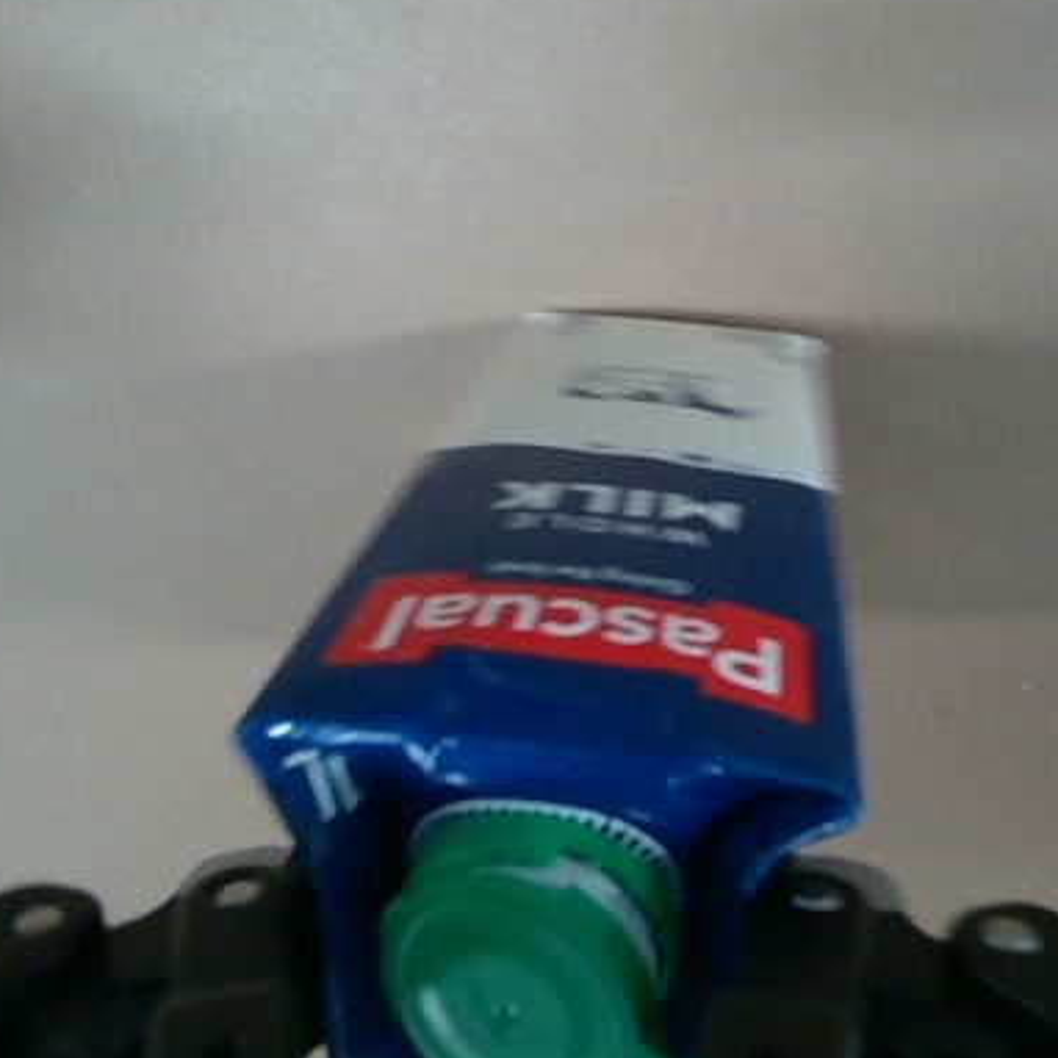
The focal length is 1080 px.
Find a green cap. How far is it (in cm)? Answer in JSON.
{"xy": [527, 987], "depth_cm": 10.9}
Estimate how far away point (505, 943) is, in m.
0.108
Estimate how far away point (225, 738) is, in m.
0.346
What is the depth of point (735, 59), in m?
0.264
